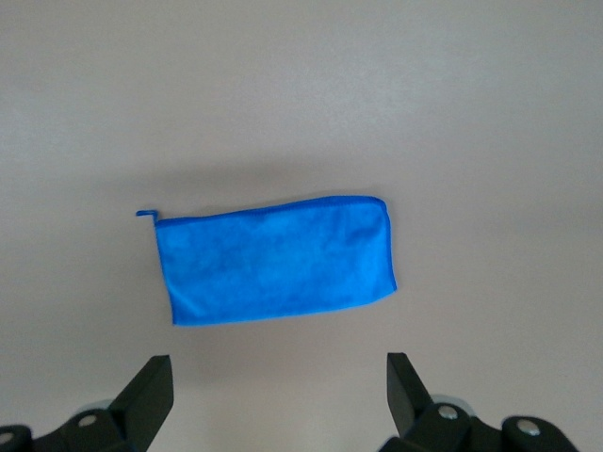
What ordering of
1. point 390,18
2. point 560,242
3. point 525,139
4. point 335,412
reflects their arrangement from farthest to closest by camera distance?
point 335,412 → point 560,242 → point 525,139 → point 390,18

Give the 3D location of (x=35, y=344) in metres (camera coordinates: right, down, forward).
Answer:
(-0.370, 0.161, 0.498)

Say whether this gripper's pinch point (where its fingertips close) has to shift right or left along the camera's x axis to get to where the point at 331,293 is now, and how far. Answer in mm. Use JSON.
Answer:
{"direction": "right", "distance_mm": 46}

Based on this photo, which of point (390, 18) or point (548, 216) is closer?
point (390, 18)

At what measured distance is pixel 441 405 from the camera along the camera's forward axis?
10.8 centimetres

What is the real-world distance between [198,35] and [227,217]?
8.18 inches

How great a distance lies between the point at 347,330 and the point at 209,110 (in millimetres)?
328

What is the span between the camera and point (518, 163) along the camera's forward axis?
0.430 meters

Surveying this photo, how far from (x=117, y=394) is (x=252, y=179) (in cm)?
36.9

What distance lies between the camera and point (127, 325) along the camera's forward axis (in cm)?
49.1

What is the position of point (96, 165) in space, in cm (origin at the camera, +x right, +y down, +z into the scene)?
(-25.0, -7.5, 43.7)

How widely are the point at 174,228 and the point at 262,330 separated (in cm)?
17.7

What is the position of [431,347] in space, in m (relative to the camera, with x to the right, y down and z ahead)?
(0.173, 0.164, 0.494)

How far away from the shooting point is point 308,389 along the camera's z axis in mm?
513

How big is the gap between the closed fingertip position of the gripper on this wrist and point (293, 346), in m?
0.348

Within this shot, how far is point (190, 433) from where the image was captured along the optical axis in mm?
534

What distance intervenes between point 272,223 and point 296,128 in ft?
0.385

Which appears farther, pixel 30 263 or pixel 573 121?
pixel 30 263

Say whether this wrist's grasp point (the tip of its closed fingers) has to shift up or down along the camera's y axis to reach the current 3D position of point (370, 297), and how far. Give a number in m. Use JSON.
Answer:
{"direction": "down", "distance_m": 0.031}

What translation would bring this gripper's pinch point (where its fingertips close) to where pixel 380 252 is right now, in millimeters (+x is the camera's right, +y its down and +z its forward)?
(106, -28, 291)

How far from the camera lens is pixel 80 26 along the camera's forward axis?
1.304 ft

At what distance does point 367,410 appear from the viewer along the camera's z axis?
20.53 inches

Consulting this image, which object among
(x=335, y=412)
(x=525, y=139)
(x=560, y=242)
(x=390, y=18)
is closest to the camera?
(x=390, y=18)

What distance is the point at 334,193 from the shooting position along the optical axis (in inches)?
17.46

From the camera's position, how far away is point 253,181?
17.35 inches

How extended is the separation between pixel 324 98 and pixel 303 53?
0.053 metres

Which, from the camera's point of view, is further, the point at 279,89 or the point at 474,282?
the point at 474,282
